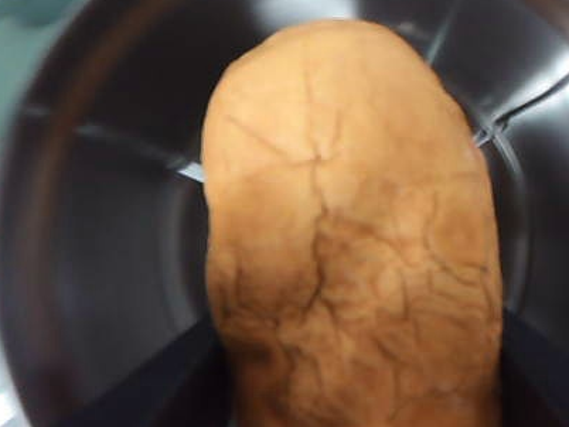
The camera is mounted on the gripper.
The distance between the lens and the spot at pixel <329, 43> is 0.106 m.
The straight-line distance between the spot at pixel <416, 116> and the spot at pixel <132, 12> is 0.073 m.
The camera depth at the spot at pixel <201, 382> is 0.100 m.
Along the camera's viewing axis, the spot at pixel <166, 423> is 0.089 m out.
The camera depth at the spot at pixel <132, 12> is 0.142 m.
Between the spot at pixel <6, 416> and the spot at pixel <416, 116>, the one more in the foreground is the spot at pixel <416, 116>.
The spot at pixel <121, 86> appears at a camera distance of 0.150 m.
